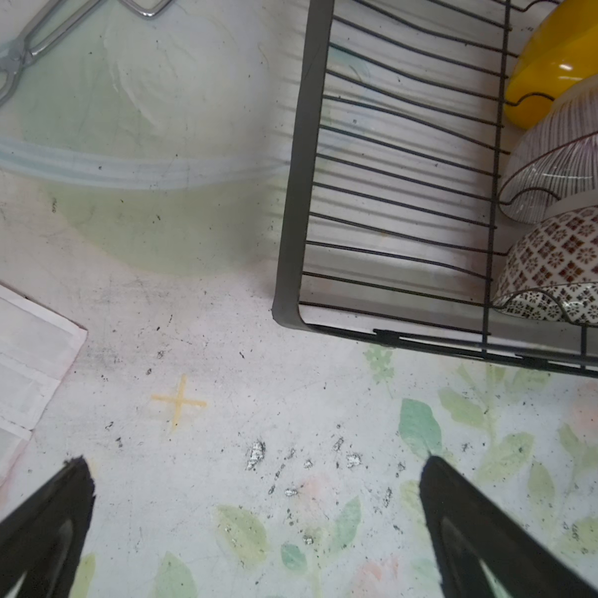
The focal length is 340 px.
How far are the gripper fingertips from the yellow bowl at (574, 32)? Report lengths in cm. Estimated at 28.3 centimetres.
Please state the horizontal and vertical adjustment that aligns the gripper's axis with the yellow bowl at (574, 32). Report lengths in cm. The sideways and vertical offset from the gripper's axis to the yellow bowl at (574, 32) is 18.6 centimetres right and 12.5 centimetres up.
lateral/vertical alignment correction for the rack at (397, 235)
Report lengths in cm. Move 10.4 centimetres right and 1.0 centimetres up to align with the rack.
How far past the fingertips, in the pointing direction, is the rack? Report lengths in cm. About 17.4 centimetres along the axis.
